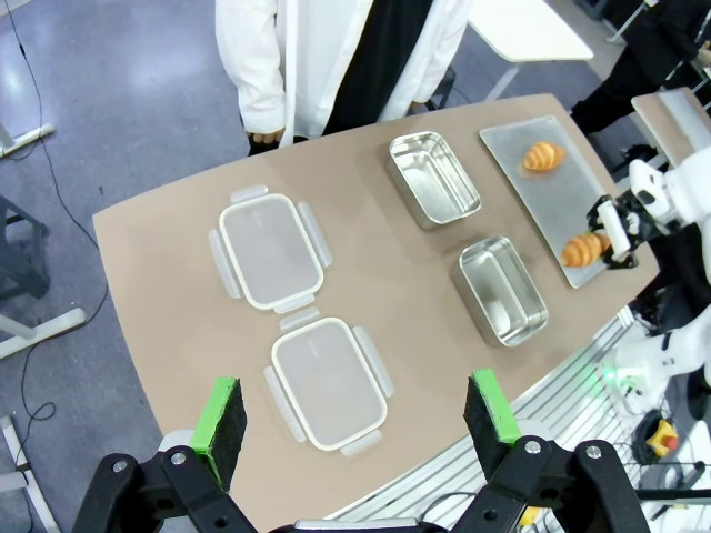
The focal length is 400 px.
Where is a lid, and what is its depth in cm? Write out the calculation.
Pixel: (334, 394)
Edge pixels: (301, 328), (357, 439)
Span in pixels = √((357 − 301)² + (439 − 328)²) = 124 px
True span ≈ 19.1 cm
Depth = focal length × true span / span in pixels = 400 × 19.1 / 124 = 61.6 cm
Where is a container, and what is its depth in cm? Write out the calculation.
Pixel: (438, 191)
Edge pixels: (407, 136), (454, 220)
Span in pixels = √((454 − 407)² + (220 − 136)²) = 96 px
True span ≈ 18.4 cm
Depth = focal length × true span / span in pixels = 400 × 18.4 / 96 = 76.7 cm
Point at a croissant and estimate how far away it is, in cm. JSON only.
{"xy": [544, 156], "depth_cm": 83.2}
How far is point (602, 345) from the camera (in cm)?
91.3
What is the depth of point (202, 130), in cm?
166.6
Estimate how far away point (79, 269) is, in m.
1.342
